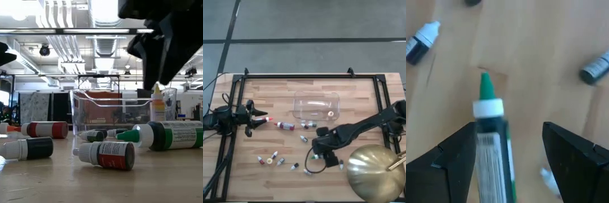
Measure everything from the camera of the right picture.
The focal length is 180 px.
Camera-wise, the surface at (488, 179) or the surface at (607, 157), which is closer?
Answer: Going with the surface at (607, 157).
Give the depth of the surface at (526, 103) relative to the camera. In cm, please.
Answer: 18.5cm.
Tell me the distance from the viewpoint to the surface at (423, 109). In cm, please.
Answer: About 17.7cm from the camera.
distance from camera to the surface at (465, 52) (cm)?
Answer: Looks like 17.9cm.
